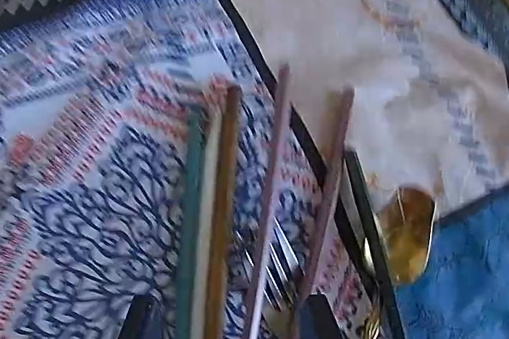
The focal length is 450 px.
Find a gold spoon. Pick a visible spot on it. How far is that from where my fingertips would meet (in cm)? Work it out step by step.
Where the fingertips would meet: pixel (230, 312), depth ≈ 13.1 cm
Gold spoon: pixel (407, 231), depth ≈ 19.5 cm
Ahead = object depth − fingertip depth = 19.5 − 13.1 = 6.4 cm
Right of the fingertips ≈ 8.2 cm
Down from the fingertips ≈ -1.8 cm
Distance = √(ahead² + right² + down²) = √(6.4² + 8.2² + (-1.8)²) = 10.6 cm
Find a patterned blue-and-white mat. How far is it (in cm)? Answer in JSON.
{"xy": [86, 222], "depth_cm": 18.8}
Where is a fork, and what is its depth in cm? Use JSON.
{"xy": [280, 319], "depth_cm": 18.2}
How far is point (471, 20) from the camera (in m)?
0.282
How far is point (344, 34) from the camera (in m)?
0.249
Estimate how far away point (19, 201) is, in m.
0.185
